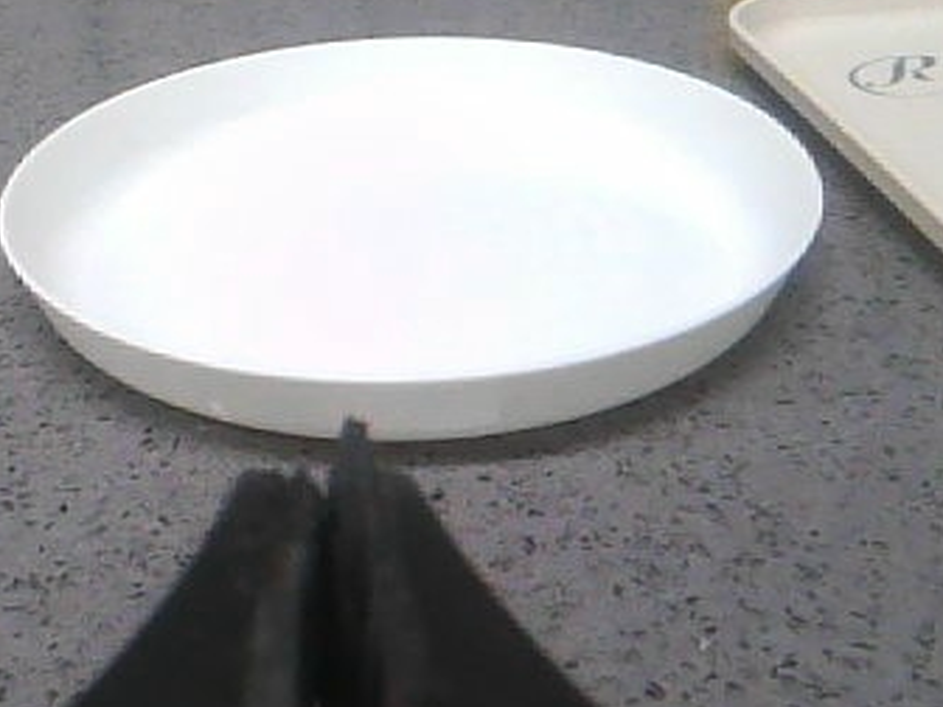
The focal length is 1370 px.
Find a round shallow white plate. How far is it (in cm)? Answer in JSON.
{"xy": [413, 223], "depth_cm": 33.7}
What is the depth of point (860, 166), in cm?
34.1
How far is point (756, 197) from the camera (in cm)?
32.2
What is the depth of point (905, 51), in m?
0.425
